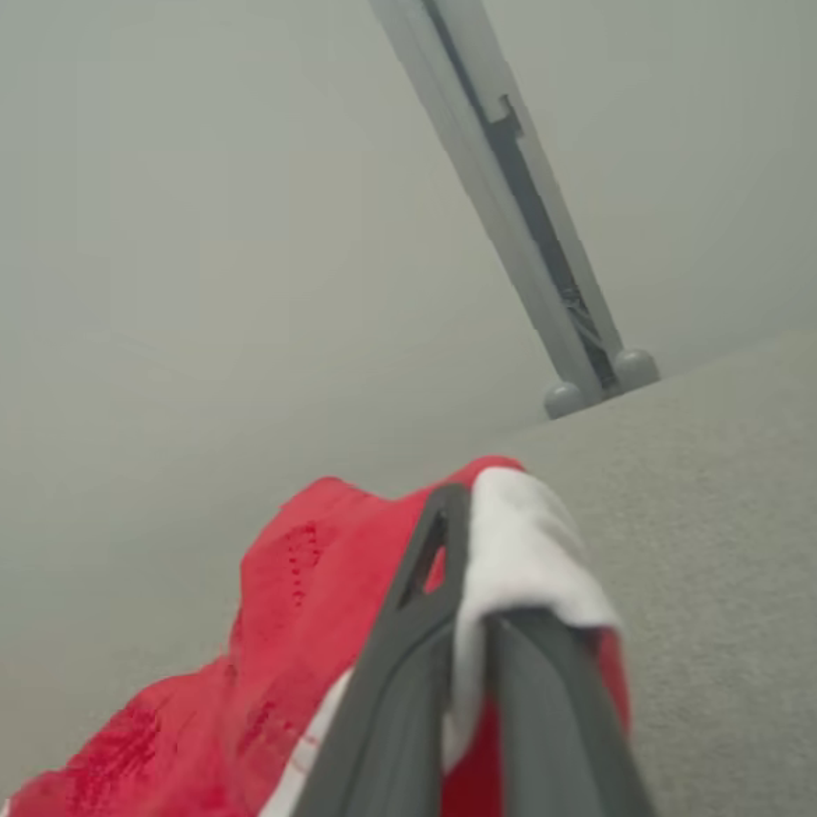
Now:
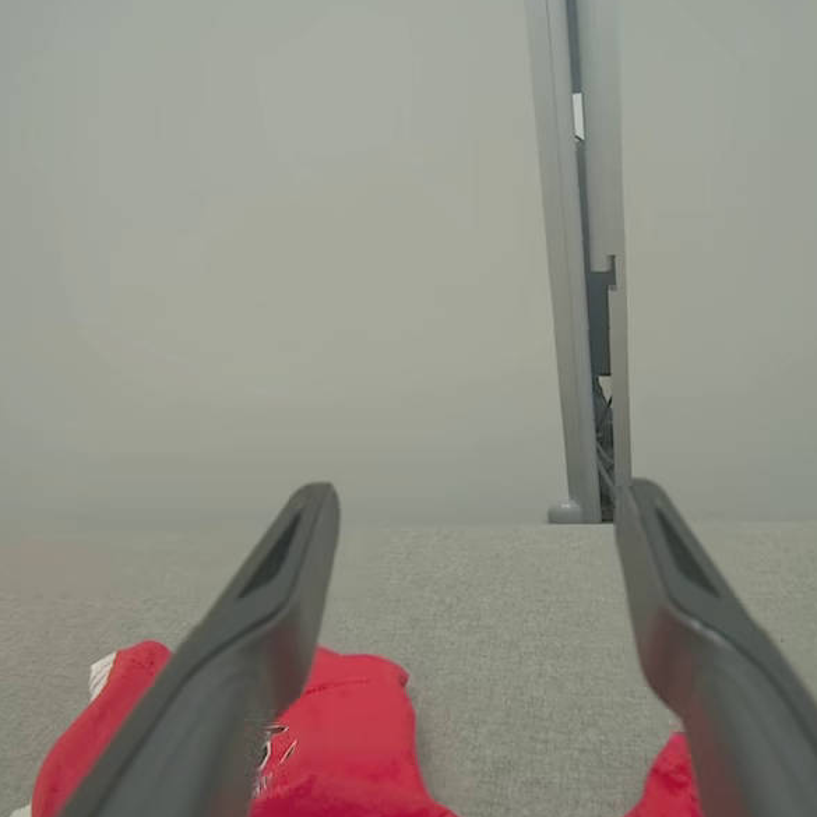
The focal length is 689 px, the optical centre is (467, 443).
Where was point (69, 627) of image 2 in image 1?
[62, 730]
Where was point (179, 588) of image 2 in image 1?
[161, 646]
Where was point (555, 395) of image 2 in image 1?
[503, 278]
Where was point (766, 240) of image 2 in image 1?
[668, 10]
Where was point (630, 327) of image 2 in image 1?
[555, 171]
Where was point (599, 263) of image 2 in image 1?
[494, 110]
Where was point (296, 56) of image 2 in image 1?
[69, 15]
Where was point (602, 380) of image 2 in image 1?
[548, 242]
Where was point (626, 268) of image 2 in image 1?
[528, 111]
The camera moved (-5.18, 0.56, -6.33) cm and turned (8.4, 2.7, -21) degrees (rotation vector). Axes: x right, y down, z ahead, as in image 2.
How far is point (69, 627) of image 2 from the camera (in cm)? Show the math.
Match in image 1: (62, 730)
Lens distortion: small
Corrected for the turn = (62, 730) rotated by (-8.4, -2.7, 21) degrees = (-112, 674)
Parallax in x = -112 - 69 = -181 px
Pixels from centre = -112 - 467 = -579 px
Depth = (focal length · move right - pixels from centre · move ahead) / parallax = (689 · (-5.18) - (-579) · (-6.33)) / (-181) = (-3569.02 - 3665.07) / (-181) = -7234.09 / (-181) = 40.0 cm
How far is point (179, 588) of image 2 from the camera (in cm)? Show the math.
Match in image 1: (161, 646)
Lens distortion: small
Corrected for the turn = (161, 646) rotated by (-8.4, -2.7, 21) degrees = (32, 624)
Parallax in x = 32 - 179 = -147 px
Pixels from centre = 32 - 467 = -435 px
Depth = (focal length · move right - pixels from centre · move ahead) / parallax = (689 · (-5.18) - (-435) · (-6.33)) / (-147) = (-3569.02 - 2753.55) / (-147) = -6322.57 / (-147) = 43.0 cm
